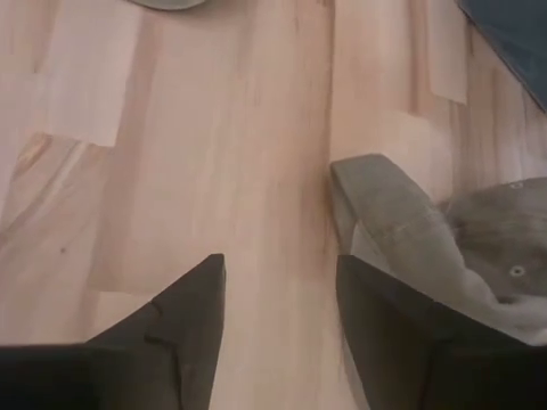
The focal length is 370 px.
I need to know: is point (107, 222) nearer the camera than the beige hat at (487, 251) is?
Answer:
Yes
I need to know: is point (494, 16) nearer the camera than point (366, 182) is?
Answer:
No
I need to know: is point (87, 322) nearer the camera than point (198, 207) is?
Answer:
Yes
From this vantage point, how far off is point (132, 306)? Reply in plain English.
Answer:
It's 19.2cm away.
